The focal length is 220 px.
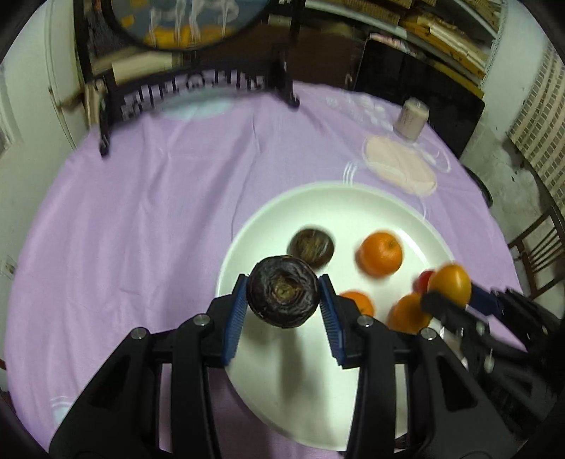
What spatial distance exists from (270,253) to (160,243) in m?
0.111

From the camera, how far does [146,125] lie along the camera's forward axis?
0.971 feet

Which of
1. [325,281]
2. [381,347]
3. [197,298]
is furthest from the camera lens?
[197,298]

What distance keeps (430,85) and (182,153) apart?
1.929 m

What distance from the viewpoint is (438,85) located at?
1.104 m

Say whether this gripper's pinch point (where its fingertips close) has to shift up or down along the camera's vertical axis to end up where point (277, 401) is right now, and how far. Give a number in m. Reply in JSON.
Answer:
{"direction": "down", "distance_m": 0.094}

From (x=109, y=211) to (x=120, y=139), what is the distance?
0.177 m

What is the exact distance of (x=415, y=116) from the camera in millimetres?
363

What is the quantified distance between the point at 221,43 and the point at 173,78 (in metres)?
0.106

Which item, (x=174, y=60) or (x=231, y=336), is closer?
(x=231, y=336)

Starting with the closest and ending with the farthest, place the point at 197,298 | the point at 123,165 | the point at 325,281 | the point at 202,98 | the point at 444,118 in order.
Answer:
the point at 325,281
the point at 197,298
the point at 123,165
the point at 202,98
the point at 444,118

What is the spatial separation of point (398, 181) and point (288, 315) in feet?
0.986

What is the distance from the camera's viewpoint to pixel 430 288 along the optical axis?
11.9 centimetres

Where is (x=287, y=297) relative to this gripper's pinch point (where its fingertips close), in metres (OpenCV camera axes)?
(0.003, 0.002, -0.026)

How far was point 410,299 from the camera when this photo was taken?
0.536 ft

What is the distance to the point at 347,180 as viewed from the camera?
286 mm

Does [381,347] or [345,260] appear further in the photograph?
[345,260]

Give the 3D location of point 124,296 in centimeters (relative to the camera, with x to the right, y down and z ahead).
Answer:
(-14.8, 6.7, 15.6)

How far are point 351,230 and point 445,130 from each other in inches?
58.46

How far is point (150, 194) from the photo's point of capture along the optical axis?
0.717 feet

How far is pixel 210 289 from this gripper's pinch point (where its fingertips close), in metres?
0.078

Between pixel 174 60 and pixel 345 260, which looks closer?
pixel 345 260

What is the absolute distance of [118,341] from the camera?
130mm

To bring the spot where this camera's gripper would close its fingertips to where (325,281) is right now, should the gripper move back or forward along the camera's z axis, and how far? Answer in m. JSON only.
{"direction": "back", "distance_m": 0.021}

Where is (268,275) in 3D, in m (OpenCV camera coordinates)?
(-0.007, 0.026, 0.110)

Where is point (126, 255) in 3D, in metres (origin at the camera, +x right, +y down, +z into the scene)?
(-0.159, 0.031, 0.178)

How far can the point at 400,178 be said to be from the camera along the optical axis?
314 millimetres
